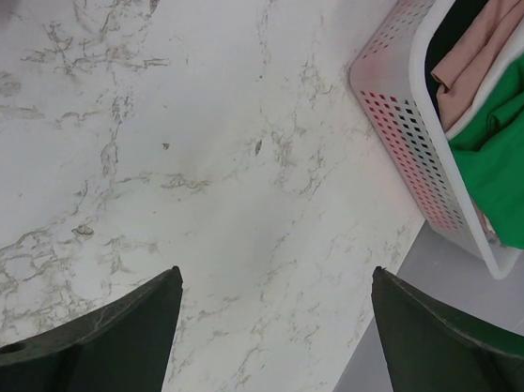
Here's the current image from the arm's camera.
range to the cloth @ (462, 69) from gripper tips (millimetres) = 278
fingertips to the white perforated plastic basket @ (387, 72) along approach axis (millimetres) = 203
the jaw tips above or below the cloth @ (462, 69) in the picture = below
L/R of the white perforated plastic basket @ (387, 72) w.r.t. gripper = right
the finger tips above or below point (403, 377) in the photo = above
